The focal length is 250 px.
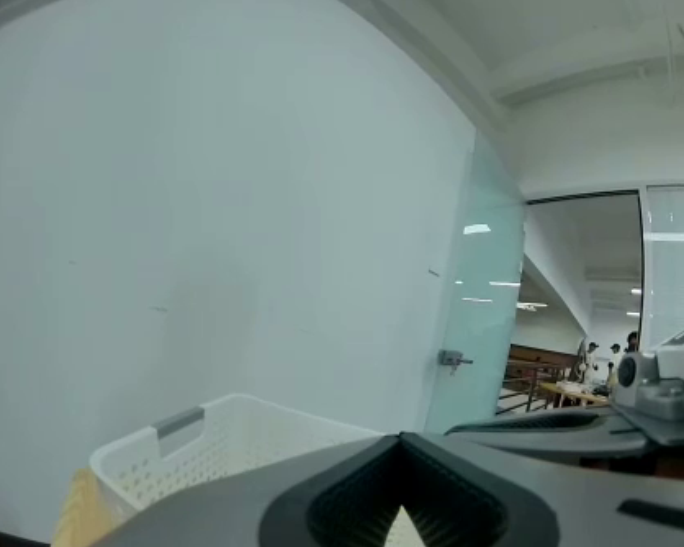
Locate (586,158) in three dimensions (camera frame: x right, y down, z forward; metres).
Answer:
(1.843, -1.025, 1.319)

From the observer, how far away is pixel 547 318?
10.821ft

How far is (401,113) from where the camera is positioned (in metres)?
1.108

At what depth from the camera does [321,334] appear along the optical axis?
889 mm

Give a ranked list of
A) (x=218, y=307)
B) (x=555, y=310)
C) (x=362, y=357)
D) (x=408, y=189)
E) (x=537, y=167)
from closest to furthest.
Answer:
(x=218, y=307) → (x=362, y=357) → (x=408, y=189) → (x=537, y=167) → (x=555, y=310)

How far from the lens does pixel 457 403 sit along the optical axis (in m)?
1.188

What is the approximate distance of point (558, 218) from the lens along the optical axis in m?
2.276

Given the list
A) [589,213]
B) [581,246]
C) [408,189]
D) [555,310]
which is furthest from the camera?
[555,310]

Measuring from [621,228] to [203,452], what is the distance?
12.514ft

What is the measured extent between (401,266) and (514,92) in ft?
7.552

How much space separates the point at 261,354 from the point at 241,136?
0.695 meters

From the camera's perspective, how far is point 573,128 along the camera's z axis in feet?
4.715

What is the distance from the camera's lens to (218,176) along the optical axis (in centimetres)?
73.6

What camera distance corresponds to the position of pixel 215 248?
730 mm

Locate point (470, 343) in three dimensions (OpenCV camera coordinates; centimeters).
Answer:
(74.2, 39.9, 127.1)

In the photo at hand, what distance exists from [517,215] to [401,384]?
1558 mm

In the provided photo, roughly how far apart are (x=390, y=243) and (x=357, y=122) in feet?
1.741

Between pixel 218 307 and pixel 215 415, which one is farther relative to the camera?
pixel 218 307

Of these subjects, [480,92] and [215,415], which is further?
[480,92]

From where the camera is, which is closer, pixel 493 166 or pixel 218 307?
pixel 218 307

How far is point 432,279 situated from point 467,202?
526mm

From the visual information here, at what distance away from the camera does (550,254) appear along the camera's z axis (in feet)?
7.956

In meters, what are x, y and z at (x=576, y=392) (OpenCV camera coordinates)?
(2.662, 1.317, 1.828)
